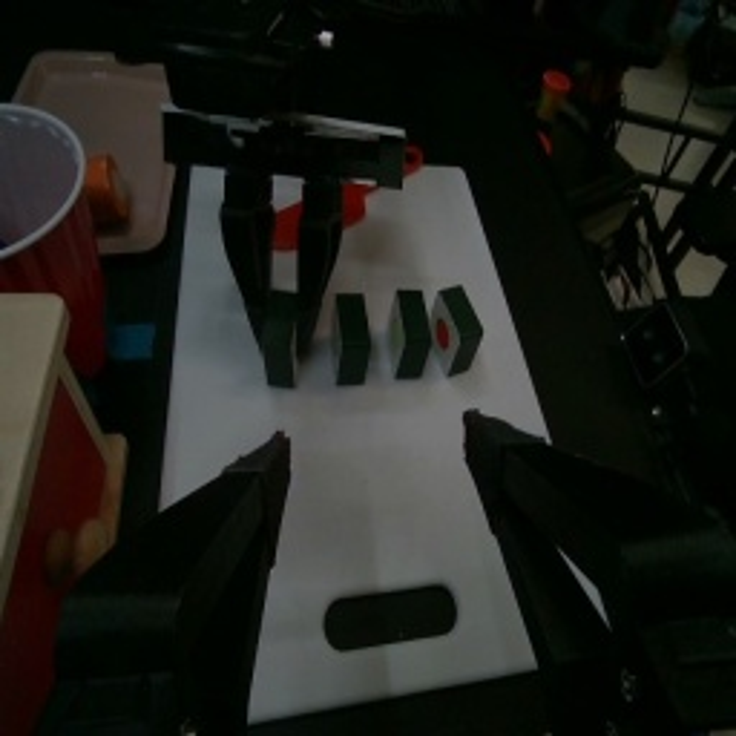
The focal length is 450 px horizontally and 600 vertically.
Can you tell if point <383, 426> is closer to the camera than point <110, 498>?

no

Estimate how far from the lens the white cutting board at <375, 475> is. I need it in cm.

31.5

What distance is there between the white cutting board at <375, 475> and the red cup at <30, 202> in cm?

26.3

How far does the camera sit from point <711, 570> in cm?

7.2

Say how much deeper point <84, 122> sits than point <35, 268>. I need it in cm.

21.1

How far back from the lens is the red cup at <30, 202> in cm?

28.8

